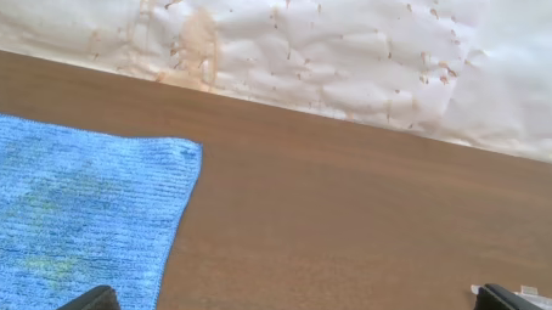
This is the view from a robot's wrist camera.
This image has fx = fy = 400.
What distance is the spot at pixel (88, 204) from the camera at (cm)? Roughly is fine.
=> Close to 35 centimetres.
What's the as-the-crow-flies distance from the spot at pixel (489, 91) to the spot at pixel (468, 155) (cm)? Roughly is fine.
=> Roughly 10 centimetres.
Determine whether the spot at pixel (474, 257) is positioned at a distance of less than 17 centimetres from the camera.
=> no
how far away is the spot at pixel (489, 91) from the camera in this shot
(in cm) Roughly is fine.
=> About 60 centimetres.
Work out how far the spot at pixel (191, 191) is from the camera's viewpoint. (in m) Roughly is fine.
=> The spot at pixel (191, 191) sits about 0.39 metres away.
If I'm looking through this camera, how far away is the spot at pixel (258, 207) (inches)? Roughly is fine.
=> I'd estimate 16 inches.
